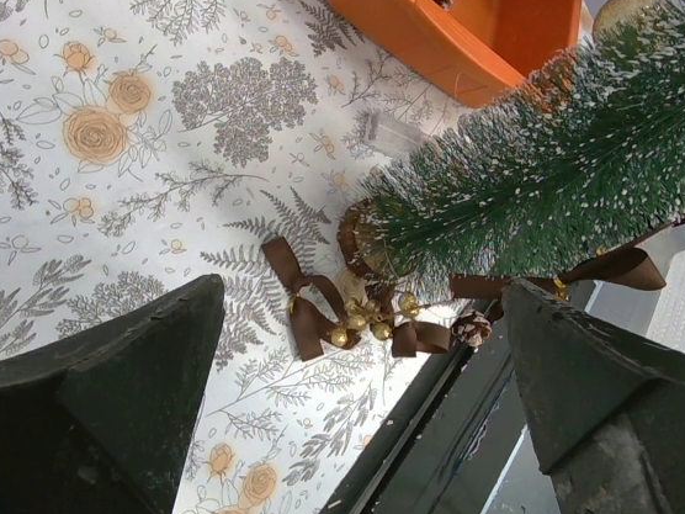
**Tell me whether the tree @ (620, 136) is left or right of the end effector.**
right

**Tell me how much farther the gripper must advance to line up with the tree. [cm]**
6.9 centimetres

